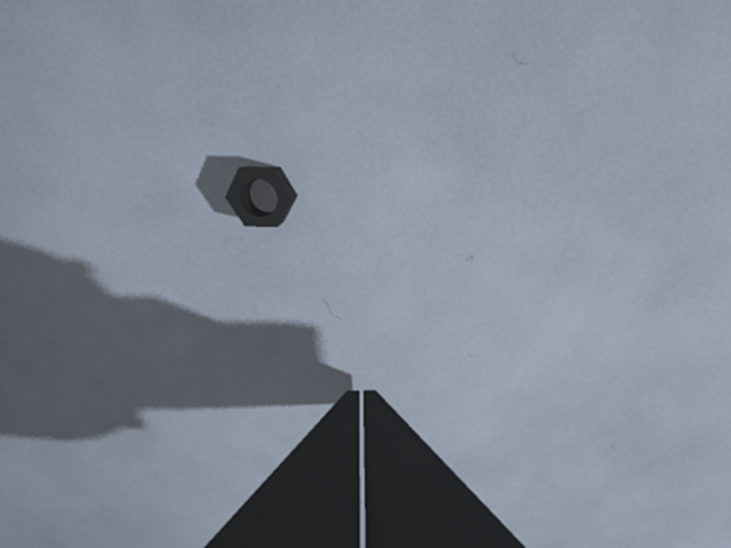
Now find how far the nut @ (246, 203) is from pixel (227, 148).
Answer: roughly 1.3 cm
please estimate depth for the nut @ (246, 203)
Answer: roughly 7.6 cm
How far into the scene is pixel (241, 289), counting from the camera?
Answer: roughly 8.8 cm
Tell me the distance from the viewpoint to pixel (227, 148).
Answer: roughly 7.6 cm
does pixel (418, 266) sit further than 4 cm away from the lens
Answer: yes
